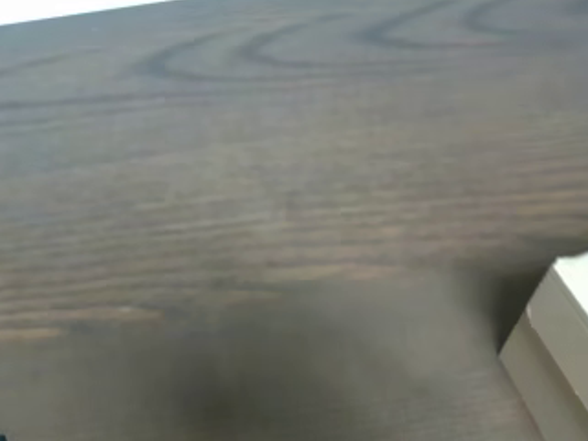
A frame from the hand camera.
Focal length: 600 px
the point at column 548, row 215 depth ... 0.415 m
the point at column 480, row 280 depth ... 0.384 m
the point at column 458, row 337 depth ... 0.359 m
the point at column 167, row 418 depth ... 0.333 m
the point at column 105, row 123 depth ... 0.489 m
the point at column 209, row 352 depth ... 0.358 m
